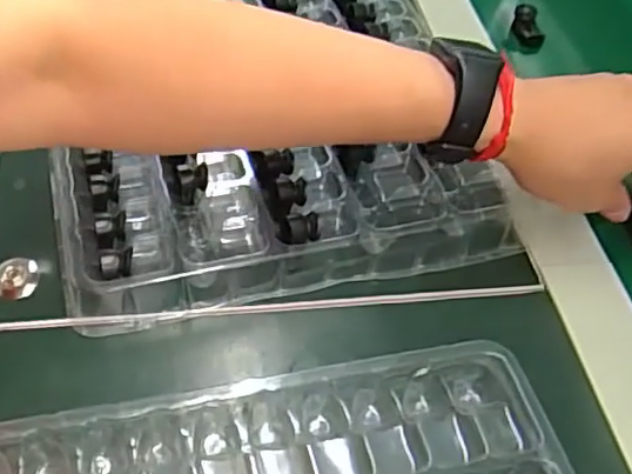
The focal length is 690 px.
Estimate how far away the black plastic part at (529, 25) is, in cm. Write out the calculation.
Edge pixels: (518, 4), (533, 53)
Physical size: about 3.8 cm
Size in the image = sqrt((533 - 518)^2 + (53 - 4)^2) = 51 px
Depth = focal length * physical size / size in the image = 690 * 3.8 / 51 = 51.4 cm
